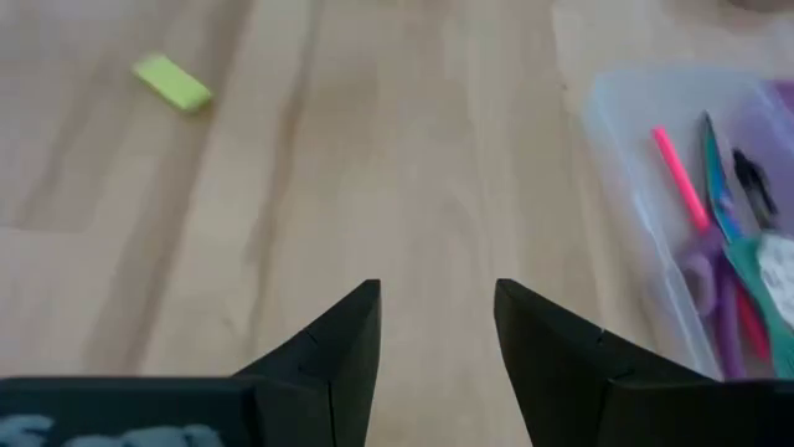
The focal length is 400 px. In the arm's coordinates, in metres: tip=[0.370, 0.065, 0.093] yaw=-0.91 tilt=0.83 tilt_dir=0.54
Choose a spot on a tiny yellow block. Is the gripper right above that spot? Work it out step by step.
Tiny yellow block: at (158, 72)
Where the gripper would land: (392, 353)
Error right in the picture ≈ -0.147 m
Error up in the picture ≈ 0.158 m
Picture right, in the arm's axes = (cos(yaw), sin(yaw)) = (cos(-0.91), sin(-0.91)) = (0.614, -0.790)
Picture up, in the arm's axes = (-sin(yaw), cos(yaw)) = (0.790, 0.614)
Move = error right × picture right + error up × picture up = -0.147 × (0.614, -0.790) + 0.158 × (0.790, 0.614) = (0.035, 0.213) m
Target = tip + move = (0.370, 0.065) + (0.035, 0.213) = (0.405, 0.278) m
Distance to move = √(0.035² + 0.213²) = 0.216 m
Lined up (within 0.02 m)? 0.216 ≥ 0.02, so no
